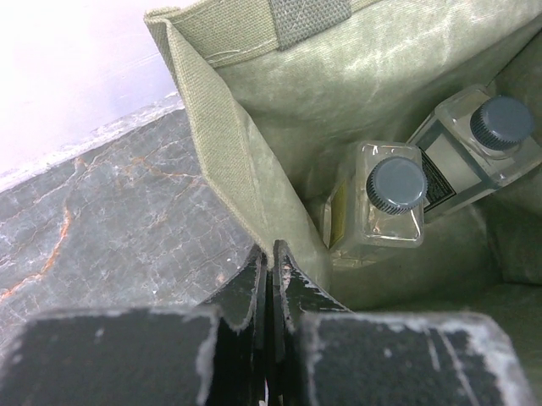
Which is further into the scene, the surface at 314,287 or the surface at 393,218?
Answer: Looks like the surface at 393,218.
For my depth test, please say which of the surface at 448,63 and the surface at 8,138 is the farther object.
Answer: The surface at 8,138, I'd say.
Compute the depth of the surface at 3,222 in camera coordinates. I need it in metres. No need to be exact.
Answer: Depth: 0.38 m.
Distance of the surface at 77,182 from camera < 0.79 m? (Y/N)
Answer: Y.
